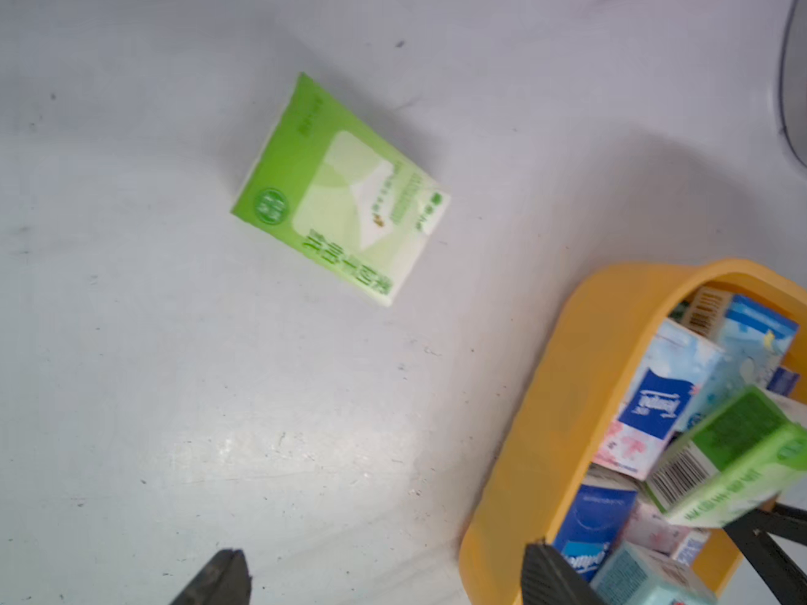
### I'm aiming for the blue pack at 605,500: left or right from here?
right

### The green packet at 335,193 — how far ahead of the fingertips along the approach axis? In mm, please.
94 mm

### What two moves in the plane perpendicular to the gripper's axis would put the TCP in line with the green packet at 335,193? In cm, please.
left by 1.2 cm and up by 6.1 cm

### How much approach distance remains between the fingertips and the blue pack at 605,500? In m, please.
0.088 m

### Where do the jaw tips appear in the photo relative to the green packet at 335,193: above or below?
below

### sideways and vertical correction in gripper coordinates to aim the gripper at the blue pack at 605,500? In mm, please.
right by 120 mm and down by 80 mm

